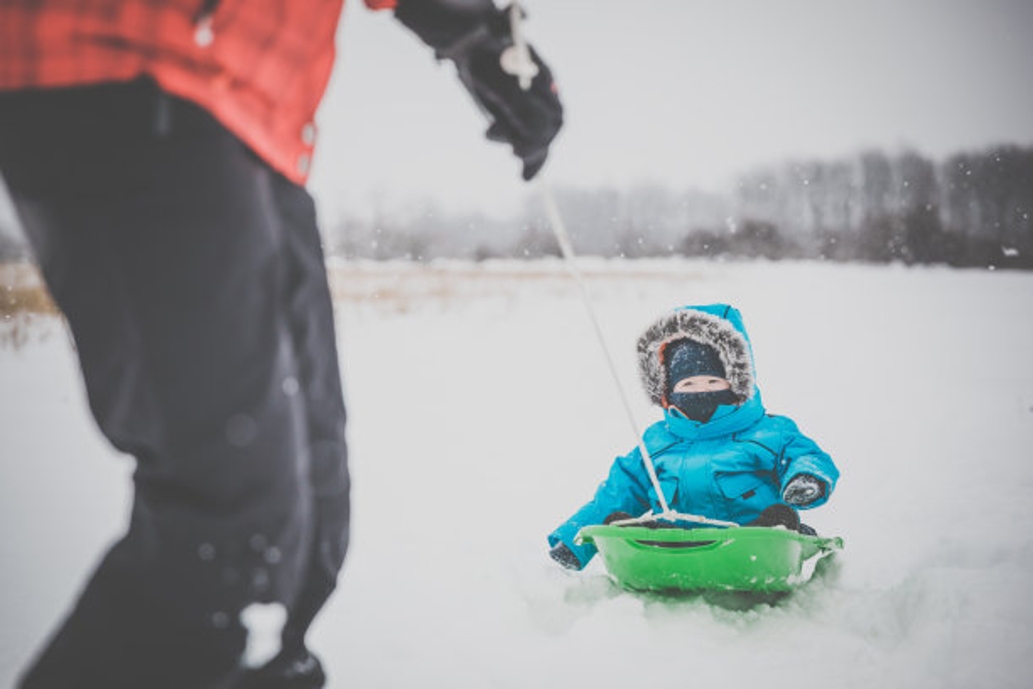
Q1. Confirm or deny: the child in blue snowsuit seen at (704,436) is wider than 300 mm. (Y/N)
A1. Y

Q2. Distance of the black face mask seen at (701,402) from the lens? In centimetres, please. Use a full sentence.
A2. Relative to the camera, the black face mask seen at (701,402) sits at a depth of 140.1 cm.

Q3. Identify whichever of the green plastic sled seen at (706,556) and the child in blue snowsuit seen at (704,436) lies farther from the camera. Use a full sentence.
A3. Between the green plastic sled seen at (706,556) and the child in blue snowsuit seen at (704,436), the object deeper in the scene is the child in blue snowsuit.

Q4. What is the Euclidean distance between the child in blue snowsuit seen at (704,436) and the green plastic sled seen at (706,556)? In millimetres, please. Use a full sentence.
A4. A straight line from the child in blue snowsuit seen at (704,436) to the green plastic sled seen at (706,556) would be 332 mm long.

